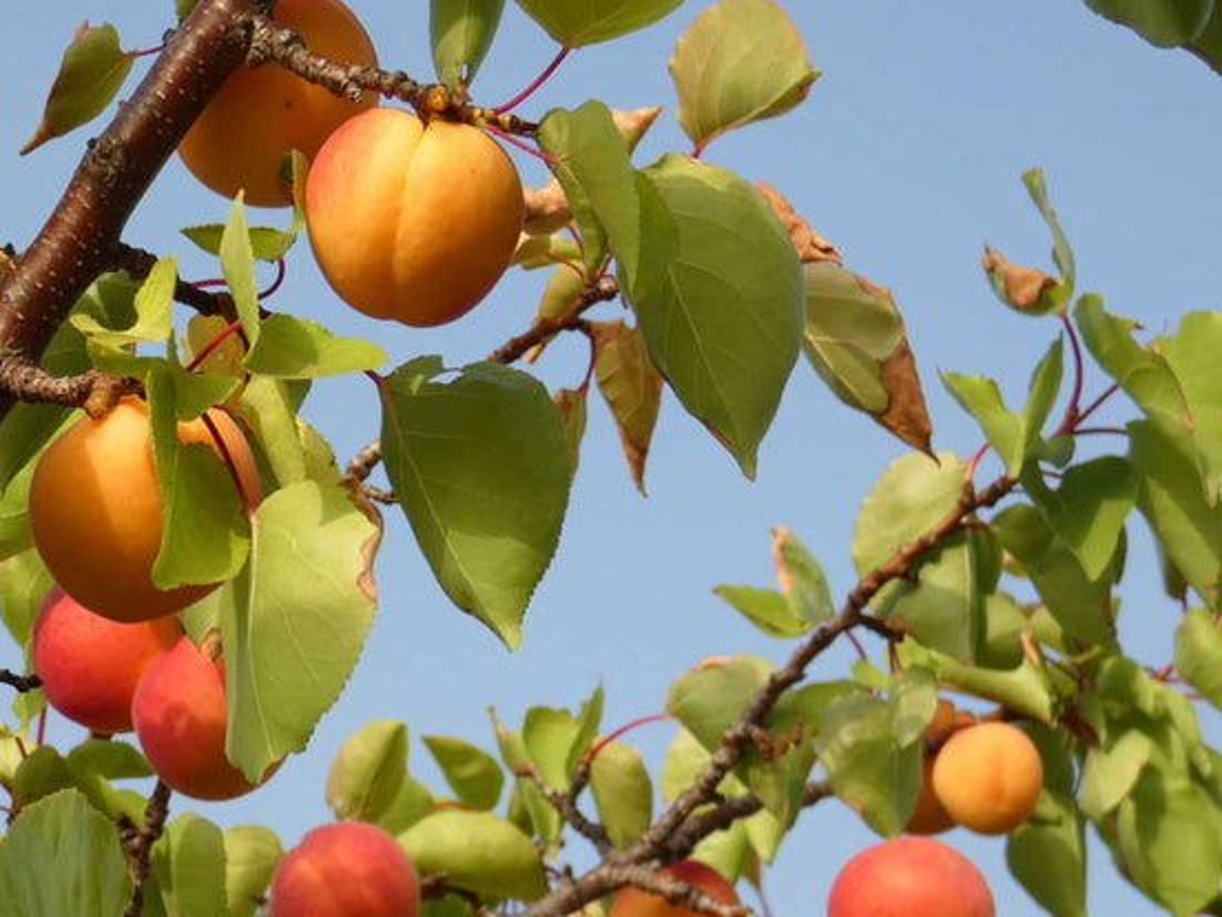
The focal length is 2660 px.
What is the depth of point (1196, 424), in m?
0.78
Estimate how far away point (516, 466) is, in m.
0.51
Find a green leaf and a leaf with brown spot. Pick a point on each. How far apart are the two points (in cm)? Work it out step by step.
Green leaf: at (722, 304), depth: about 50.4 cm
Leaf with brown spot: at (627, 388), depth: about 65.3 cm
Gap in the image plane: about 1.3 cm
Depth gap = 65.3 - 50.4 = 14.9 cm
Straight-line distance = sqrt(gap in the image plane^2 + depth gap^2) = sqrt(1.3^2 + 14.9^2) = 15.0 cm
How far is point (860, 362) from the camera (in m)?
0.60
